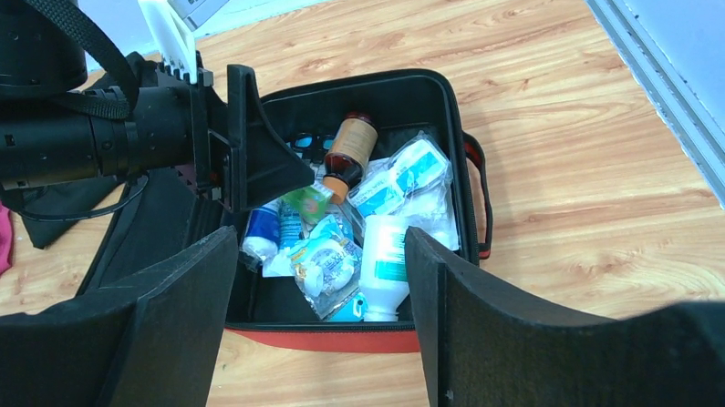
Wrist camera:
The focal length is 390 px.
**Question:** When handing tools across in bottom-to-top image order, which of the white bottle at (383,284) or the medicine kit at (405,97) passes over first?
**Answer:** The white bottle

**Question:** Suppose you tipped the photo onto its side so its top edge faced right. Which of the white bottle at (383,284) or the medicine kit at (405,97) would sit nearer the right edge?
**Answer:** The medicine kit

